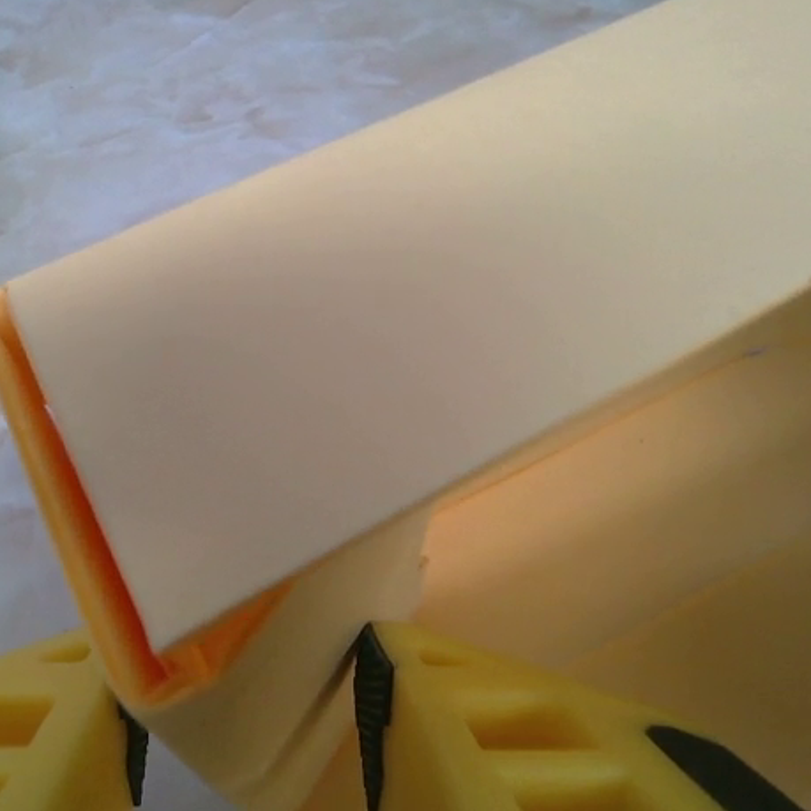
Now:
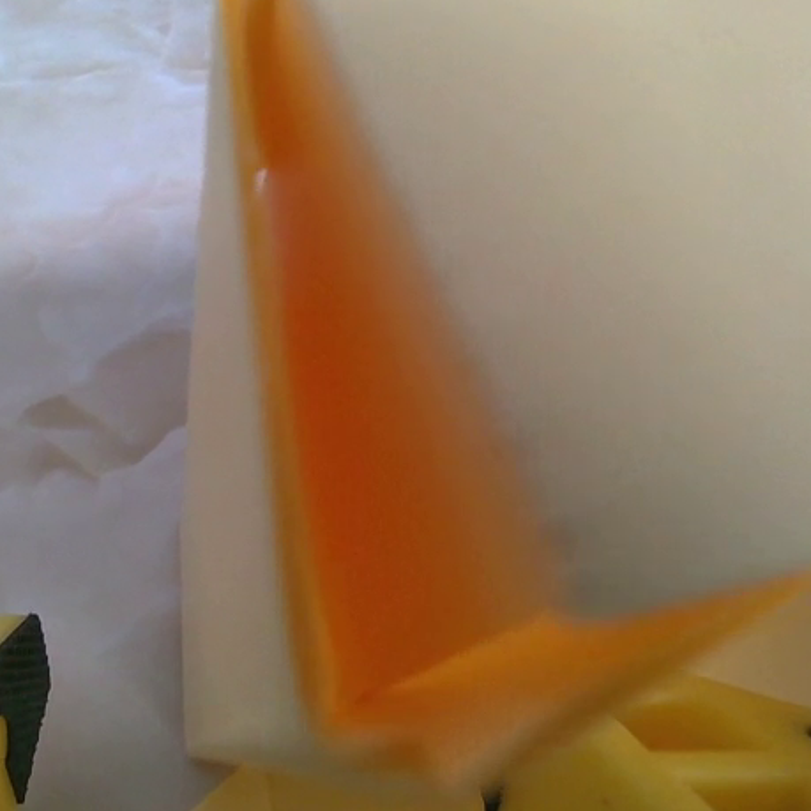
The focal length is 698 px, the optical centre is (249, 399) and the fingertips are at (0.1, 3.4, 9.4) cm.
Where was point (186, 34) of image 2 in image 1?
[189, 98]
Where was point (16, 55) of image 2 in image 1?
[66, 133]
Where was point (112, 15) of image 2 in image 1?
[134, 94]
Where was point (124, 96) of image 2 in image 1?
[140, 149]
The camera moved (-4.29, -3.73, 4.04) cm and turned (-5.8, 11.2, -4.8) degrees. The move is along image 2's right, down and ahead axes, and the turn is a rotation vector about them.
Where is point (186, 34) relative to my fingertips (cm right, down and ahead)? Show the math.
In image 1: (189, 98)
Lens distortion: small
Corrected for the turn = (189, 98) rotated by (5.8, -11.2, 4.8) degrees = (72, -13)
Disparity in x = 72 - 186 = -114 px
Pixels from centre = 72 - 249 = -177 px
Depth = (focal length × move right - pixels from centre × move ahead) / disparity = (698 × (-4.29) - (-177) × 4.04) / (-114) = (-2994.42 - (-715.08)) / (-114) = -2279.34 / (-114) = 20.0 cm
Right of the camera = (x - centre x) × depth / focal length = (186 - 249) × 20.0 / 698 = -1.8 cm
Down from the camera = (y - centre y) × depth / focal length = (34 - 399) × 20.0 / 698 = -10.5 cm
From the fingertips = (right, down, depth) - fingertips = (-1.8, -10.5, 20.0) - (0.1, 3.4, 9.4) = (-1.9, -13.9, 10.6) cm
Is that point where the fingertips would close? no
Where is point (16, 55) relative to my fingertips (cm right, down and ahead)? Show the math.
In image 1: (66, 133)
Lens distortion: small
Corrected for the turn = (66, 133) rotated by (5.8, -11.2, 4.8) degrees = (-73, 2)
Disparity in x = -73 - 16 = -89 px
Pixels from centre = -73 - 249 = -322 px
Depth = (focal length × move right - pixels from centre × move ahead) / disparity = (698 × (-4.29) - (-322) × 4.04) / (-89) = (-2994.42 - (-1300.88)) / (-89) = -1693.54 / (-89) = 19.0 cm
Right of the camera = (x - centre x) × depth / focal length = (16 - 249) × 19.0 / 698 = -6.3 cm
Down from the camera = (y - centre y) × depth / focal length = (55 - 399) × 19.0 / 698 = -9.4 cm
From the fingertips = (right, down, depth) - fingertips = (-6.3, -9.4, 19.0) - (0.1, 3.4, 9.4) = (-6.4, -12.8, 9.6) cm
Is that point where the fingertips would close? no
